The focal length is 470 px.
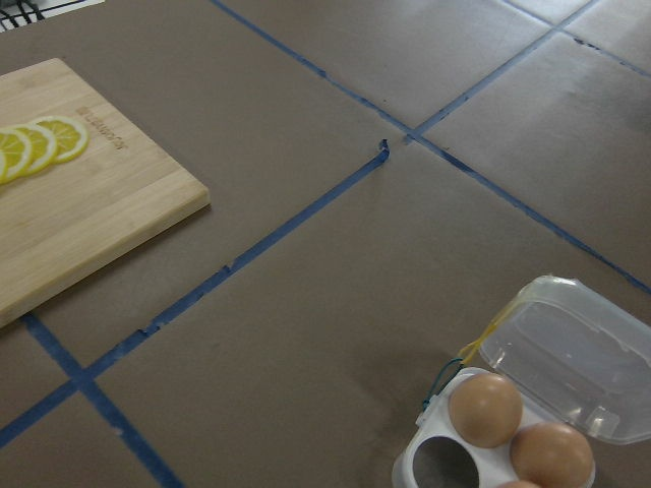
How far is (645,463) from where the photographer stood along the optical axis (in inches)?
13.29

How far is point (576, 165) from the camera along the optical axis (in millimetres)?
534

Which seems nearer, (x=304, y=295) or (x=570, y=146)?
(x=304, y=295)

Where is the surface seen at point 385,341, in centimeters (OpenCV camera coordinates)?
(4.5, 7.3, 36.4)

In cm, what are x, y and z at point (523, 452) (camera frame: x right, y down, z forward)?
(11.7, 12.3, 28.0)

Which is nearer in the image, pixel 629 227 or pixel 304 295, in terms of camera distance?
pixel 304 295

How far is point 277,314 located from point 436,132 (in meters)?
0.293

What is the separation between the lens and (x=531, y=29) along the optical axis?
2.354 feet

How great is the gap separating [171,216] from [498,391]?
0.911 feet

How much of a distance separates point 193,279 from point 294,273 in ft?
0.261

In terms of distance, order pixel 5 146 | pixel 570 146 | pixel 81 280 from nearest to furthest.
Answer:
pixel 81 280, pixel 5 146, pixel 570 146

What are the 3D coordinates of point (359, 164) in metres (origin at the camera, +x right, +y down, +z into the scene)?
(0.034, -0.084, 0.478)

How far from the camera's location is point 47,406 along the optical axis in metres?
0.299

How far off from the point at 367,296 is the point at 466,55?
42.4 cm

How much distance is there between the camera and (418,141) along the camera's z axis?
20.24 inches

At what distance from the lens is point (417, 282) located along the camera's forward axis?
0.402m

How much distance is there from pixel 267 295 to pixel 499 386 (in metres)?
0.180

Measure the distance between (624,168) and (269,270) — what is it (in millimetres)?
436

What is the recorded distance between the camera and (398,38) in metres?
0.641

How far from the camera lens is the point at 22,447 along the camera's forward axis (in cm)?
28.4

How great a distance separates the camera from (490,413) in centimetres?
28.3

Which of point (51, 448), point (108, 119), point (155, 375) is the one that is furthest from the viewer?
point (108, 119)

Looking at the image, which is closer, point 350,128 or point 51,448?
point 51,448
